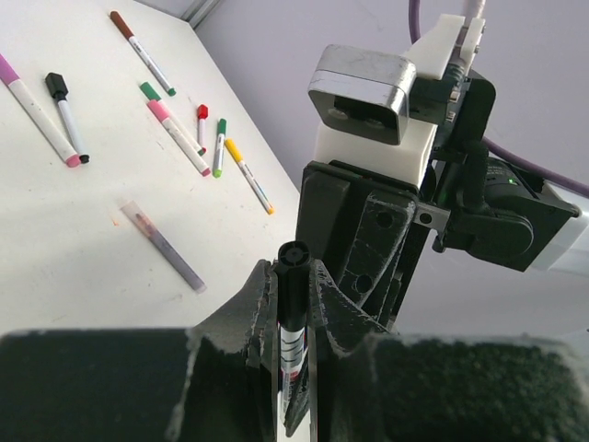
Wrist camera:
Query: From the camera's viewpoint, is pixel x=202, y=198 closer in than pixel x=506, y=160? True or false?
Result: false
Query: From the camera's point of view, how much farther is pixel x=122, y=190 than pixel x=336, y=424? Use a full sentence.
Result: Compared with pixel x=336, y=424, pixel x=122, y=190 is farther from the lens by 31.6 cm.
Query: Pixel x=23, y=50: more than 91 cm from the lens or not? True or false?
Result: false
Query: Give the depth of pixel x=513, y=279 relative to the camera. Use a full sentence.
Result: Looking through the camera, pixel x=513, y=279 is about 64.9 cm away.
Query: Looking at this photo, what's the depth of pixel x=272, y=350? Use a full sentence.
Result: Relative to the camera, pixel x=272, y=350 sits at a depth of 9.6 cm.
